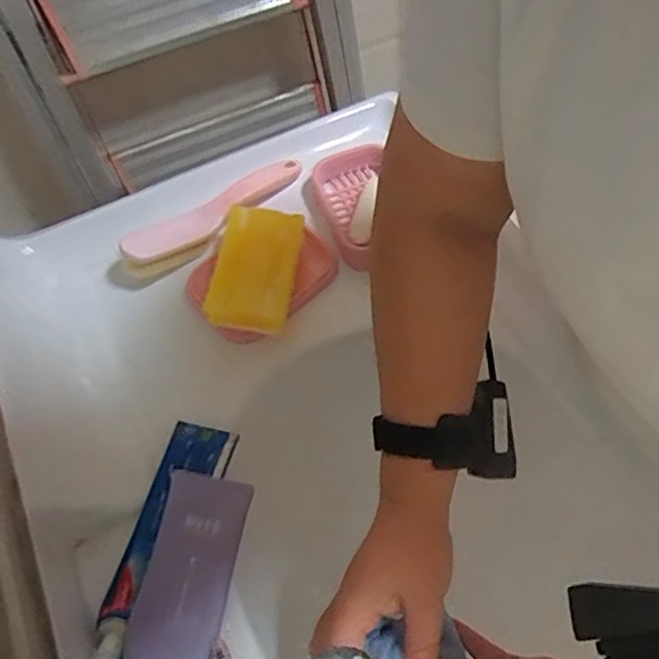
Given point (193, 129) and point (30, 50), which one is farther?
point (193, 129)

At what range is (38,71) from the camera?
72.2 cm

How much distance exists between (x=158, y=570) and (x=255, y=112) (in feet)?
2.358

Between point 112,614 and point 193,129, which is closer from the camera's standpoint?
point 112,614

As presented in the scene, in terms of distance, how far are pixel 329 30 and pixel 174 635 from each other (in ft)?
2.581

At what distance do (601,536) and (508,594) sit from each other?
8.0cm

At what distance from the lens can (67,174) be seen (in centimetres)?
92.6

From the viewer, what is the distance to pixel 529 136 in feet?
0.763

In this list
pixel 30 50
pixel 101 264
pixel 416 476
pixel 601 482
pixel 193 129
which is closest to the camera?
pixel 416 476

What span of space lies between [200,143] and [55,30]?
24.2 cm

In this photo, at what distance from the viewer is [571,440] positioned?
1.405 feet

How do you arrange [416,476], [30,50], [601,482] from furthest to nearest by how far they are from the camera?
1. [30,50]
2. [601,482]
3. [416,476]

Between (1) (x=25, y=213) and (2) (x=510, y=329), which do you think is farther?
(1) (x=25, y=213)

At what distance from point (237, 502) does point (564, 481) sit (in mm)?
247

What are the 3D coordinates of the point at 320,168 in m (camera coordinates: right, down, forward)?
(-0.007, -0.164, 0.597)

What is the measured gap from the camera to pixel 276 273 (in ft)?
1.662

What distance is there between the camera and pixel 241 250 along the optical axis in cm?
51.7

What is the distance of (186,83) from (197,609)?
2.441 ft

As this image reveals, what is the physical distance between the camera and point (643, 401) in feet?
0.825

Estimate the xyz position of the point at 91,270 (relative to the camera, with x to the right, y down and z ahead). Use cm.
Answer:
(-22.5, -5.6, 57.7)

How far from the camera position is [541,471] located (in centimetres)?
43.0

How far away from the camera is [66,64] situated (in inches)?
28.87

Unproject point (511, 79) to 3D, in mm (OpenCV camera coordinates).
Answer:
(73, -100, 226)
